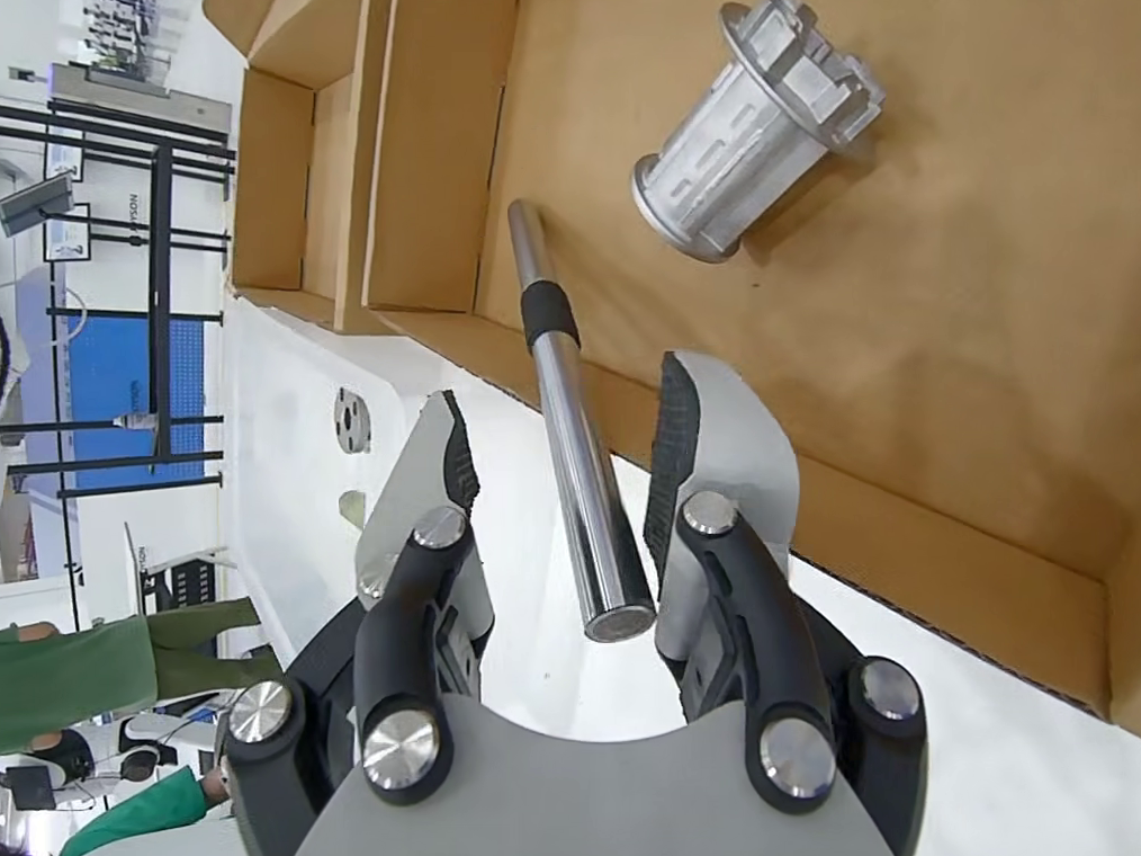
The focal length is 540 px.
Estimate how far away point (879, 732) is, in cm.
6.2
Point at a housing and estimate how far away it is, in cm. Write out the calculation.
Pixel: (758, 127)
Endpoints: (644, 217), (828, 39)
Span in pixels = √((828 − 644)² + (217 − 39)²) = 256 px
True span ≈ 6.9 cm
Depth = focal length × true span ÷ span in pixels = 540 × 6.9 ÷ 256 = 14.6 cm
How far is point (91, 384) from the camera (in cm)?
314.6
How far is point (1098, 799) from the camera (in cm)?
12.1
